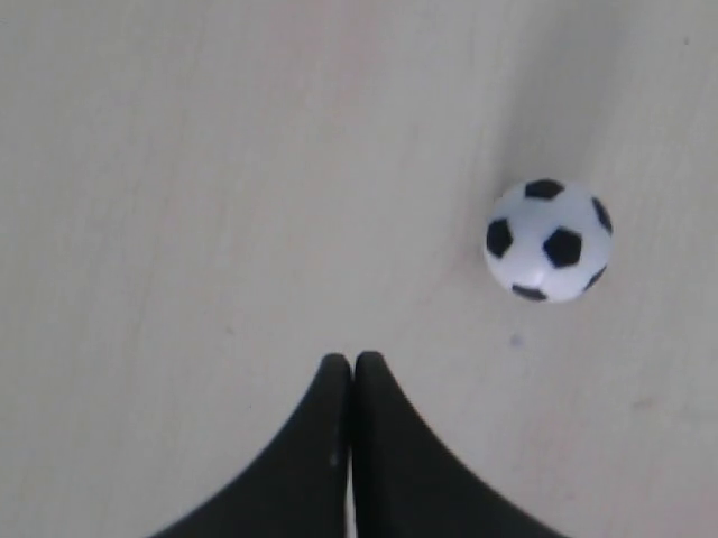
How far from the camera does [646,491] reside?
0.199 m

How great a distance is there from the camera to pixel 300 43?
0.169m

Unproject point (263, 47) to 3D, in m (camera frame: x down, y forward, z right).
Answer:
(-0.060, 0.168, -0.029)

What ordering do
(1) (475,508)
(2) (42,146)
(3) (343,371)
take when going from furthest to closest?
(2) (42,146)
(3) (343,371)
(1) (475,508)

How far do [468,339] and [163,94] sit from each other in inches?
4.87

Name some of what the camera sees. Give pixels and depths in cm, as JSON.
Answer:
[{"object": "ball", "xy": [549, 240], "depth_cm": 14.6}]

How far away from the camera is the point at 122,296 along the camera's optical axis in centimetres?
17.2

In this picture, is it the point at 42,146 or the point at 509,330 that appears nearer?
the point at 42,146

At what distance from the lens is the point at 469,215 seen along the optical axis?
0.181 meters

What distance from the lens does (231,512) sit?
0.063 m

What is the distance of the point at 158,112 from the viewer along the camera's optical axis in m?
0.167

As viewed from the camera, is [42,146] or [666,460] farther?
[666,460]

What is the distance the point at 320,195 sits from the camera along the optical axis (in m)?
0.175

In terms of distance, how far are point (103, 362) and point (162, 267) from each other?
0.114 feet

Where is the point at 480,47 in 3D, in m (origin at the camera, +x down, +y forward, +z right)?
(-0.063, 0.175, 0.039)

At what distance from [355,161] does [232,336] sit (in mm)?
68

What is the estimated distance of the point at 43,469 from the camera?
0.175 metres

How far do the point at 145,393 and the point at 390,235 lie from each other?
0.092 metres
